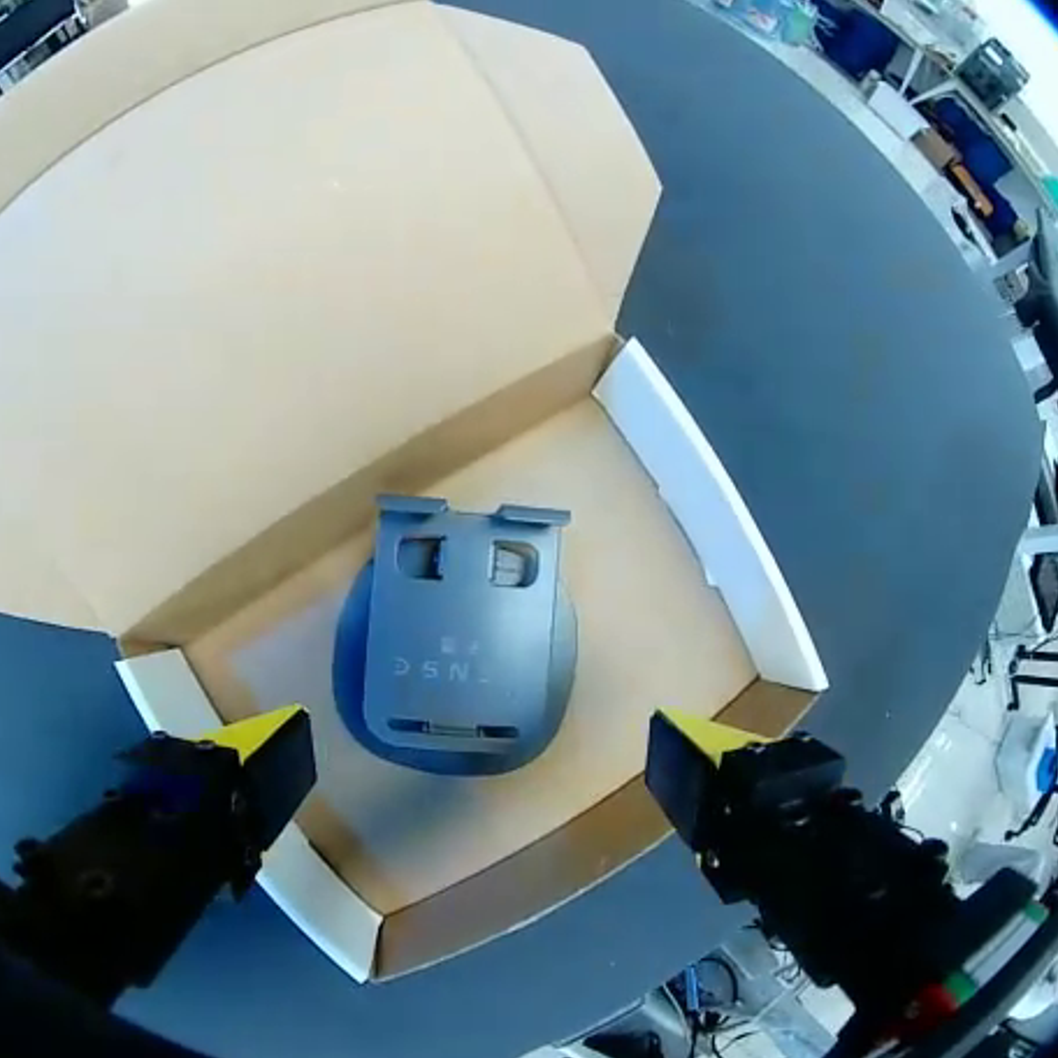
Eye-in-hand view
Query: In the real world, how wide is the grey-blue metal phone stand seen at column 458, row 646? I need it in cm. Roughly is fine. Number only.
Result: 8
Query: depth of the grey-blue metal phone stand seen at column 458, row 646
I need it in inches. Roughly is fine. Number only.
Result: 6
